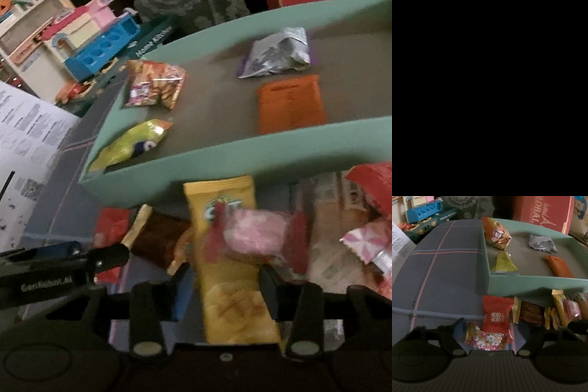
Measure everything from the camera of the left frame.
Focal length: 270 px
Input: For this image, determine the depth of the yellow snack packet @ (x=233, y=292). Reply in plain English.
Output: It's 6.3 inches away.
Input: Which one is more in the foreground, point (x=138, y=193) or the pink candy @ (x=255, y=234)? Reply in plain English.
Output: The pink candy @ (x=255, y=234) is closer to the camera.
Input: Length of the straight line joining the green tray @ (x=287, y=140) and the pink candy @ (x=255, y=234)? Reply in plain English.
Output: I get 2.5 inches.
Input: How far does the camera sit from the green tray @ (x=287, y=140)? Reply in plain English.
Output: Looks like 6.5 inches.
